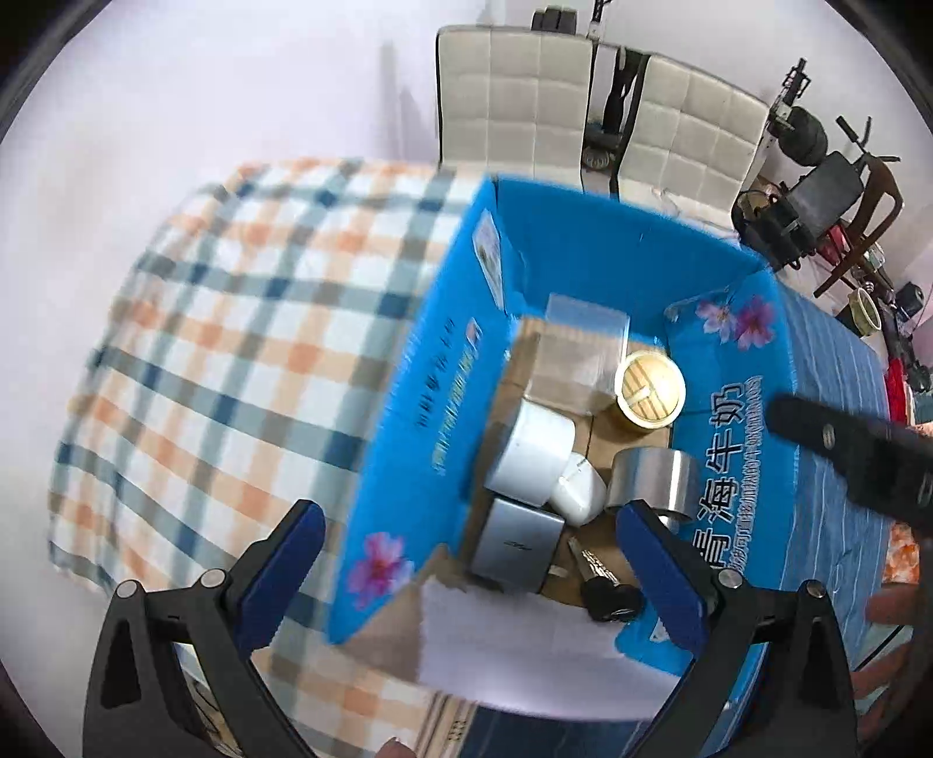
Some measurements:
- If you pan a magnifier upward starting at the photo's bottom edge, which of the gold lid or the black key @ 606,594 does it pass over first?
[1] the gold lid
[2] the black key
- [2]
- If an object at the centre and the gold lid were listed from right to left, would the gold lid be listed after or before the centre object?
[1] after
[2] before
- [2]
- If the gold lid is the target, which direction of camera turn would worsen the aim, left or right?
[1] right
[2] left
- [2]
